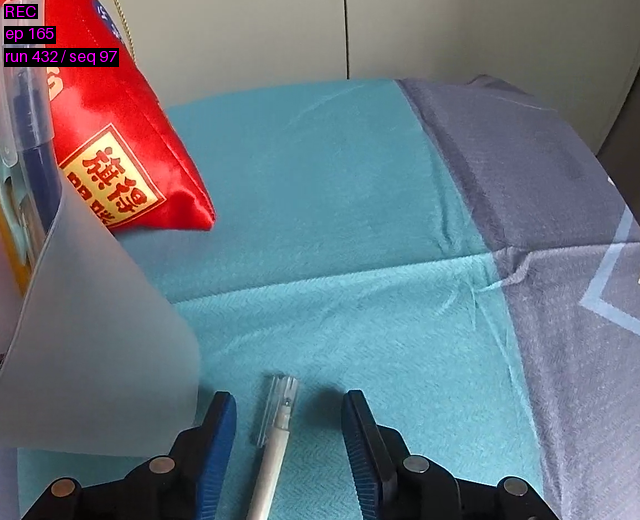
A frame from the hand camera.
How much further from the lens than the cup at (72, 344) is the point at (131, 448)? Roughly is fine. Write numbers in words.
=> three centimetres
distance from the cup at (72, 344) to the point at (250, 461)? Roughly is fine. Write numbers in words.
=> eight centimetres
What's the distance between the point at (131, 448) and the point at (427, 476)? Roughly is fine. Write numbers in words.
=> nine centimetres
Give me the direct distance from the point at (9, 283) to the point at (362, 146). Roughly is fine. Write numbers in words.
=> nineteen centimetres
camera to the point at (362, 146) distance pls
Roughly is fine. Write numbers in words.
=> twenty centimetres
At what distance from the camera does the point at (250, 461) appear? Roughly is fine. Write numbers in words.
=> eleven centimetres
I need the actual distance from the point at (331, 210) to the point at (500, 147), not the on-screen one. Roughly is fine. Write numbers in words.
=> thirteen centimetres
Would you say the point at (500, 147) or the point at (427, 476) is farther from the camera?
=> the point at (500, 147)
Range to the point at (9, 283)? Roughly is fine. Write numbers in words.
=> seven centimetres
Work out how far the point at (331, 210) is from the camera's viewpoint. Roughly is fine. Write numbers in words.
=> seventeen centimetres
